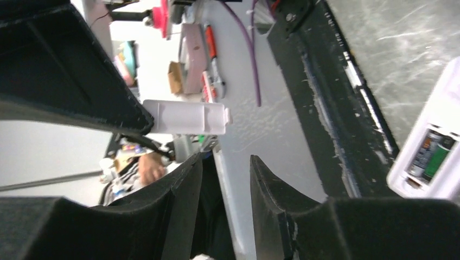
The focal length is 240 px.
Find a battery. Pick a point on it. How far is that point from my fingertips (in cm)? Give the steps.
Where the fingertips would meet: at (225, 158), depth ≈ 14.9 cm
Battery: at (433, 137), depth ≈ 19.5 cm
Ahead = object depth - fingertip depth = 19.5 - 14.9 = 4.6 cm
Right of the fingertips ≈ 17.3 cm
Down from the fingertips ≈ -1.1 cm
Straight-line distance = √(ahead² + right² + down²) = √(4.6² + 17.3² + (-1.1)²) = 17.9 cm
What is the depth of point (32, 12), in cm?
11.8
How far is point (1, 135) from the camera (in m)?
2.286
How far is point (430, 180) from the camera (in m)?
0.199
